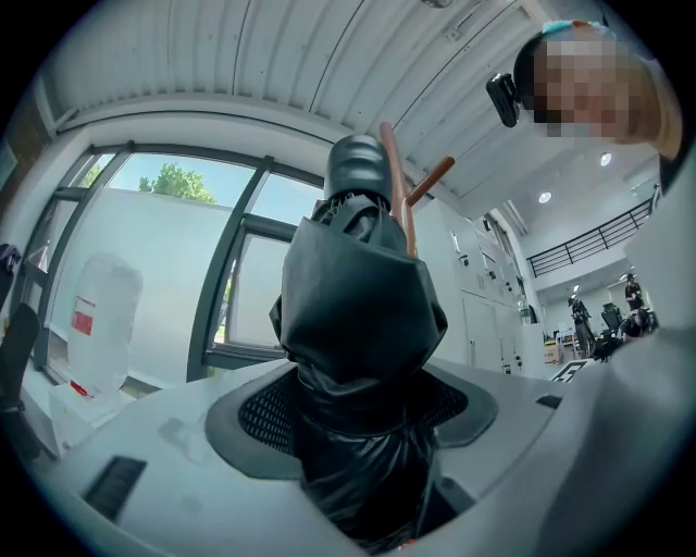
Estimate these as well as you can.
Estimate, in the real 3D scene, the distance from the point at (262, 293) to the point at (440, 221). 108.2 cm
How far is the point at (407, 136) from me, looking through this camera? 120.1 cm
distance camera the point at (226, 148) 100.1 cm
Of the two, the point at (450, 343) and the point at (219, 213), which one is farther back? The point at (219, 213)
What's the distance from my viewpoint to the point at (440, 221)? 62.9 cm
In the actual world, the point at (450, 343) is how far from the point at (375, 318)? 56.6 cm
